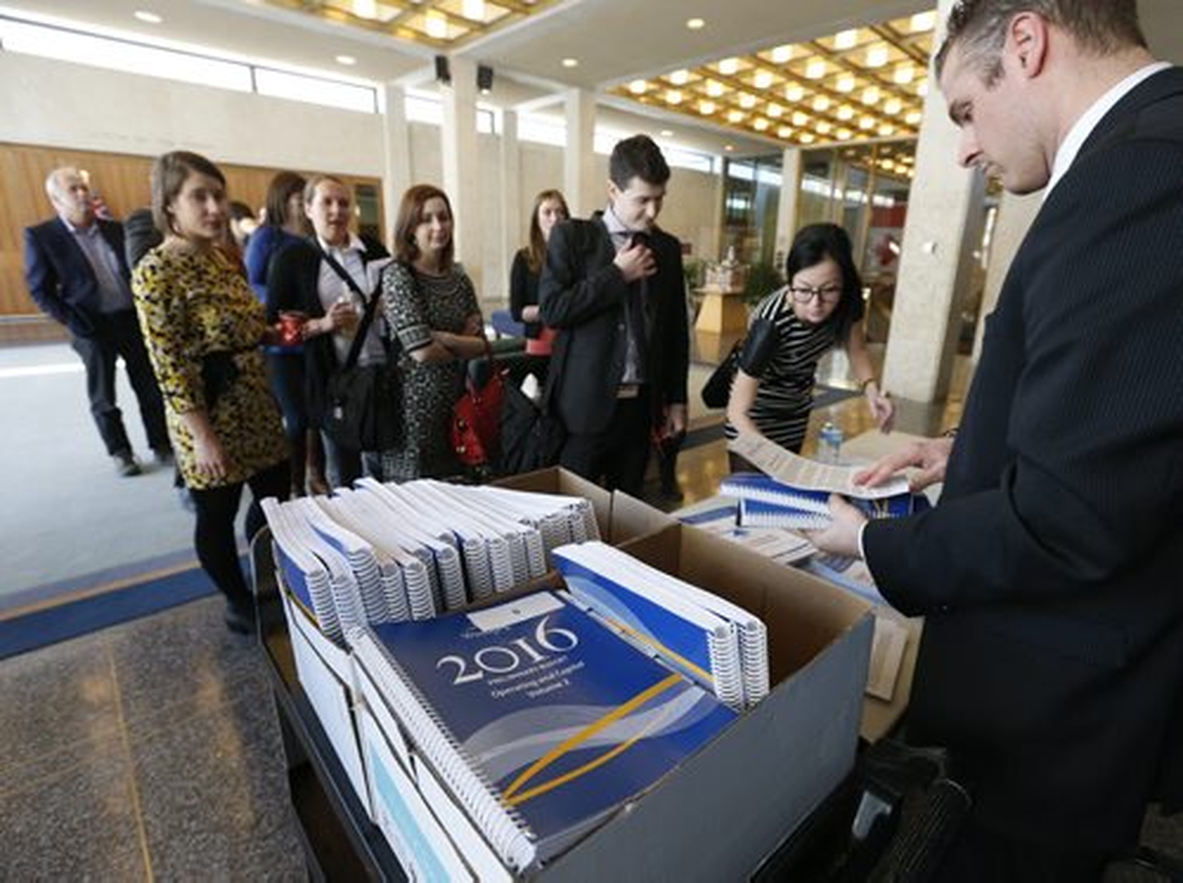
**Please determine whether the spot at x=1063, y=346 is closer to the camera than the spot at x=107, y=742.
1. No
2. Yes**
2. Yes

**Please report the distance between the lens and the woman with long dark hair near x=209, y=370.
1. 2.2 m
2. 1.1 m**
1. 2.2 m

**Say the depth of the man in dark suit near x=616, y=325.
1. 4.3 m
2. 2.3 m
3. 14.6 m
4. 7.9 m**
2. 2.3 m

